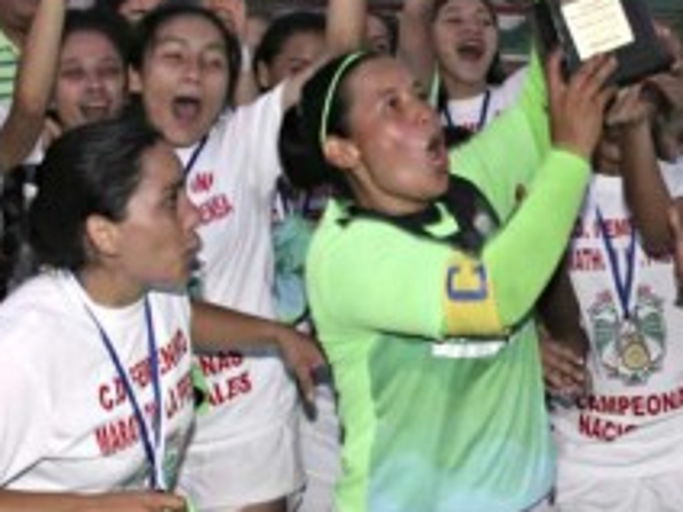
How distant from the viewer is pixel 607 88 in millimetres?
2960

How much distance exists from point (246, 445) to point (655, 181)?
5.01 ft

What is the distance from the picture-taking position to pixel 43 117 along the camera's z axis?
4376 millimetres

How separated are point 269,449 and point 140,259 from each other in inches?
58.0

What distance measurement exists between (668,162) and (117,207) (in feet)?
7.88

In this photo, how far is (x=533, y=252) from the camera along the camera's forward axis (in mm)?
2859

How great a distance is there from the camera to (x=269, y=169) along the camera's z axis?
4346mm

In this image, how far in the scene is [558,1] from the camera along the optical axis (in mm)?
3234

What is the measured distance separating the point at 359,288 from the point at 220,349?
3.50 ft

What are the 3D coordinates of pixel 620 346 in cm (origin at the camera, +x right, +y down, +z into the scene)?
(90, 29, 433)

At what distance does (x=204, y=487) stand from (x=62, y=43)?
156 centimetres

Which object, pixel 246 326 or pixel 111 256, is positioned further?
pixel 246 326

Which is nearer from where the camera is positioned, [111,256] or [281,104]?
[111,256]

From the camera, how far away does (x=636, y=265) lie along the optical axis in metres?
4.34

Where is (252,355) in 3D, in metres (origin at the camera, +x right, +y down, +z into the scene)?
(-0.28, 0.32, 4.40)

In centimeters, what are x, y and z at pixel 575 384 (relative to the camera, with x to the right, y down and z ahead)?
(68, 37, 394)

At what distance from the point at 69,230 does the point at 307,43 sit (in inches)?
83.5

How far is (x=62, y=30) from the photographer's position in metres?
4.49

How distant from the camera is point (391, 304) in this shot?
2.95 m

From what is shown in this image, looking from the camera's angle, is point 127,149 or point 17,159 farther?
point 17,159

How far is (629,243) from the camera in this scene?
4.33 meters
